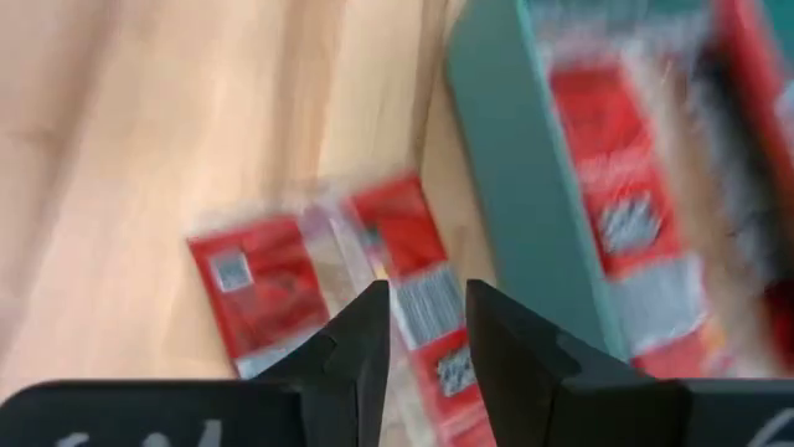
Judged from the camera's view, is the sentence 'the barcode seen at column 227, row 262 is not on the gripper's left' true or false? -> false
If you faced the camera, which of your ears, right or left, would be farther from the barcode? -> left
